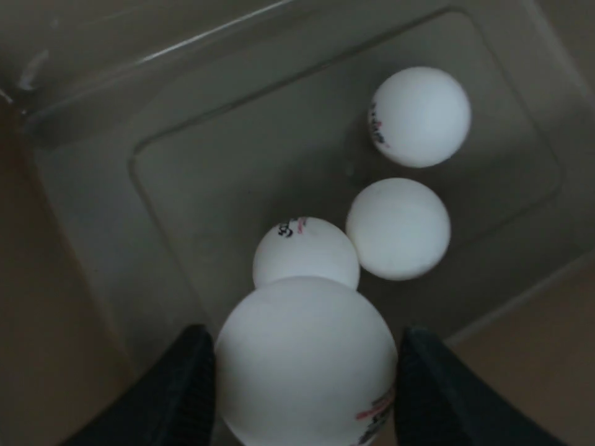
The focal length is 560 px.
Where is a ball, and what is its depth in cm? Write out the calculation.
Position in the image: (419, 109)
Opposite edges: (369, 117), (470, 117)
Apparent size = 470 - 369 = 101 px
Actual size: about 4.2 cm
Distance = focal length * actual size / apparent size = 560 * 4.2 / 101 = 23.3 cm
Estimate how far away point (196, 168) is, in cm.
23.9
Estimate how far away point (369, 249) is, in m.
0.216
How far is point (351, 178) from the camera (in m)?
0.250
